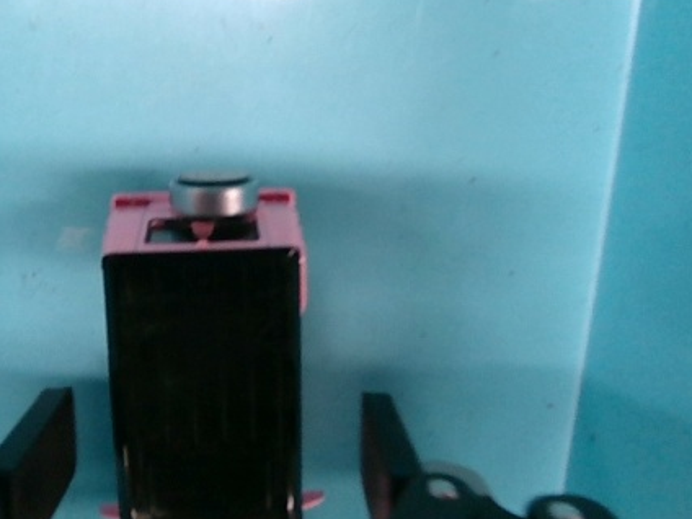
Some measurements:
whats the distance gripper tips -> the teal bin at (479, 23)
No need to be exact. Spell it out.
thirteen centimetres
